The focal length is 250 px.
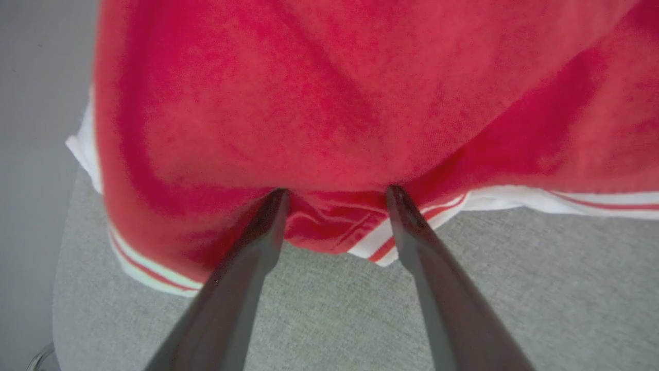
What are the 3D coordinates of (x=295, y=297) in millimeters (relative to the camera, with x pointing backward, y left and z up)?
(-114, 16, -56)

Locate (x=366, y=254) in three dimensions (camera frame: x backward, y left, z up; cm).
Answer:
(-10.1, -1.5, -3.2)

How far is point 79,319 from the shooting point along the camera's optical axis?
152 millimetres

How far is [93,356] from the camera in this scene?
0.154 metres

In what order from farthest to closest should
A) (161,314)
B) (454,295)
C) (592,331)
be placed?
(161,314), (592,331), (454,295)

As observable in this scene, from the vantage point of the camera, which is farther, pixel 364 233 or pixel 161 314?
pixel 161 314

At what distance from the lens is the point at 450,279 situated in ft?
0.215

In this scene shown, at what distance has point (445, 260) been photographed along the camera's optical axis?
0.071 meters

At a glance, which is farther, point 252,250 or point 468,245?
point 468,245

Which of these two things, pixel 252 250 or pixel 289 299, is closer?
pixel 252 250

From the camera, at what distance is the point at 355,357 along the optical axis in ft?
0.368

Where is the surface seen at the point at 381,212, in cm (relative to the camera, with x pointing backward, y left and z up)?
(-10.2, -2.1, -1.5)

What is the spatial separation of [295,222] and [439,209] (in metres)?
0.058

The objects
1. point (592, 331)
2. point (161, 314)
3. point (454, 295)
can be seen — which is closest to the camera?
point (454, 295)

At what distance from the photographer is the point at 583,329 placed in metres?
0.095

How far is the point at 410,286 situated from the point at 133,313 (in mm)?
156

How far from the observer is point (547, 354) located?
0.323 ft

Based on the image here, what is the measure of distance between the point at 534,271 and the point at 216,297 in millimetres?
114

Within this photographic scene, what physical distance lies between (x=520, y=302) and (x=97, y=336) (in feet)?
0.777

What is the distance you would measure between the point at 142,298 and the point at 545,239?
0.652ft

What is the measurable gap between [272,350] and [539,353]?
11.8cm

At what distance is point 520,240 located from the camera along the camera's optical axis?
9.6cm

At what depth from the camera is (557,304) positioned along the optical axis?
96 mm
